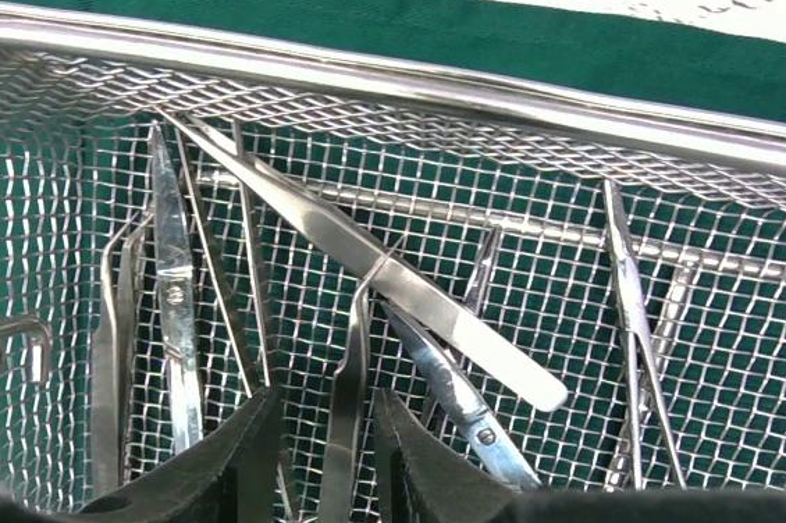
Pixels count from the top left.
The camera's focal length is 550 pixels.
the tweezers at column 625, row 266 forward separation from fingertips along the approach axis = 20 mm
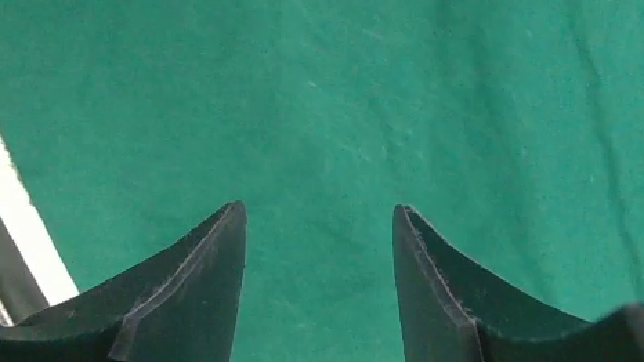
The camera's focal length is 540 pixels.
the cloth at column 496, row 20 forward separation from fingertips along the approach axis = 142 mm
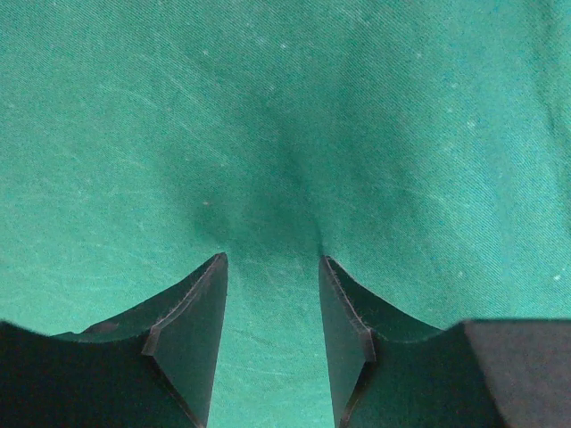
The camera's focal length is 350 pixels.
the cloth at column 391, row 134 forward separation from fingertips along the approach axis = 31 mm
